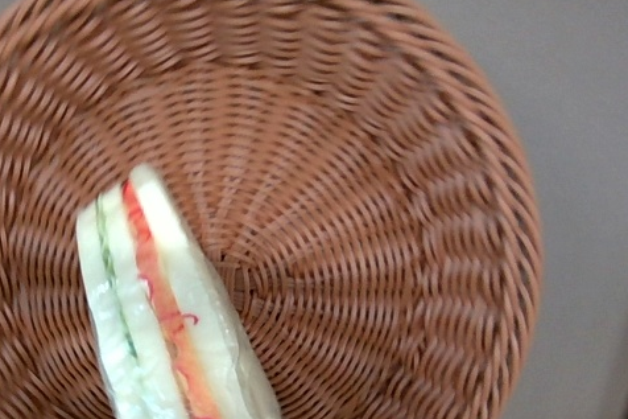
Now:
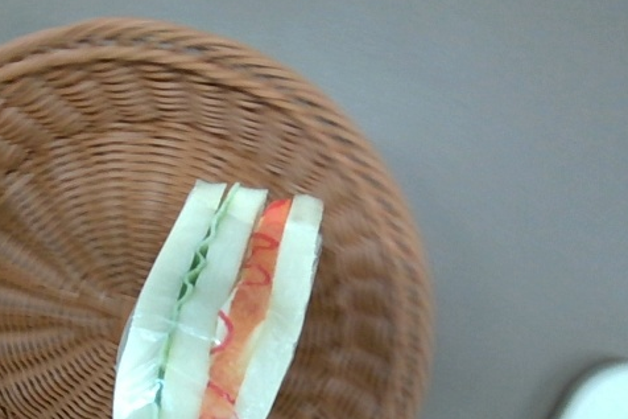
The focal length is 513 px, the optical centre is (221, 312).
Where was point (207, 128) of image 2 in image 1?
[236, 60]
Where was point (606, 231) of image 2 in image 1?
out of view
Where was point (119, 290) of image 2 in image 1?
hidden
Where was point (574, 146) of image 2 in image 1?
out of view
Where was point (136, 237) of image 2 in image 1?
[184, 197]
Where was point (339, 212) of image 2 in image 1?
[401, 107]
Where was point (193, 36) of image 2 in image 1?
out of view
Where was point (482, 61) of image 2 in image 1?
out of view
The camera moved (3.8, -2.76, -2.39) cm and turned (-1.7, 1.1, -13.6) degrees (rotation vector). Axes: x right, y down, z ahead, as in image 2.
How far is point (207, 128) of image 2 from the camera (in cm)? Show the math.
Match in image 1: (236, 60)
Lens distortion: small
Corrected for the turn = (236, 60) rotated by (1.7, -1.1, 13.6) degrees = (288, 51)
Parallax in x = 288 - 207 = 81 px
Pixels from centre = 288 - 221 = 67 px
Depth = (focal length × move right - pixels from centre × move ahead) / parallax = (513 × 3.8 - 67 × (-2.39)) / 81 = (1949.4 - (-160.13)) / 81 = 2109.53 / 81 = 26.0 cm
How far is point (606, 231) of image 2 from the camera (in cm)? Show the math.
Match in image 1: out of view, so can't triangulate
Depth by eye ≈ 28.0 cm
